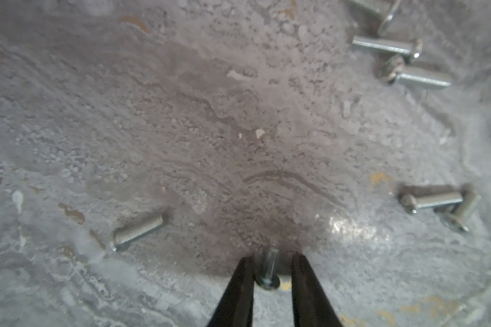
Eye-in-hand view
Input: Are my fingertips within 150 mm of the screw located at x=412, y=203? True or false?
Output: true
